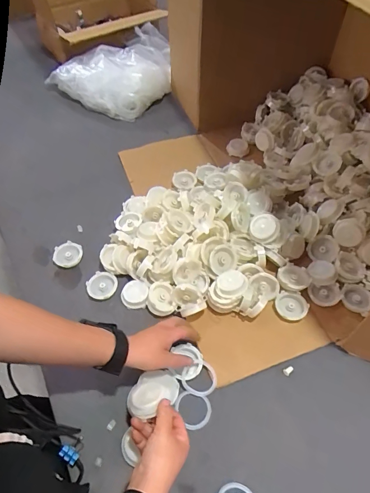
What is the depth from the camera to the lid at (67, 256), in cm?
72.7
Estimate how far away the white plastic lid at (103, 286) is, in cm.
68.1
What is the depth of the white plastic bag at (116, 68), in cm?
106.7
